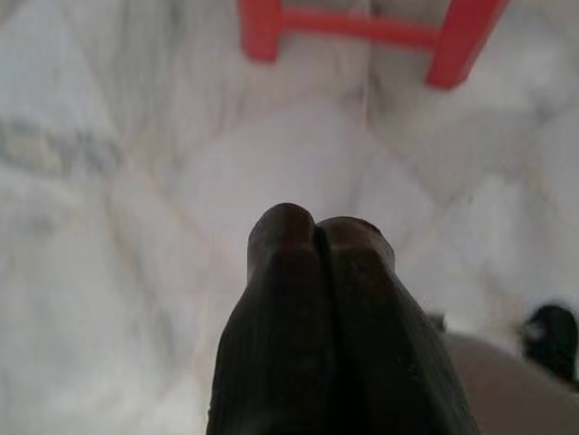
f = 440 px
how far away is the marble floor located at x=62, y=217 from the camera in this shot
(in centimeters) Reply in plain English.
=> Looking through the camera, the marble floor located at x=62, y=217 is about 67.8 cm away.
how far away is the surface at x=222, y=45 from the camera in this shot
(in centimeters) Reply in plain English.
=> Looking through the camera, the surface at x=222, y=45 is about 67.2 cm away.
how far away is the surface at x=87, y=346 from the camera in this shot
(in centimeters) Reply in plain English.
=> Looking through the camera, the surface at x=87, y=346 is about 66.7 cm away.
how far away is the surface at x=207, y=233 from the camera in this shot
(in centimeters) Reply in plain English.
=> Looking through the camera, the surface at x=207, y=233 is about 65.9 cm away.
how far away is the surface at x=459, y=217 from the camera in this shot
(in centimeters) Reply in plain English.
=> Looking through the camera, the surface at x=459, y=217 is about 63.9 cm away.
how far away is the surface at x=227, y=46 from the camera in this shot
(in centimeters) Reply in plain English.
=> Looking through the camera, the surface at x=227, y=46 is about 67.2 cm away.
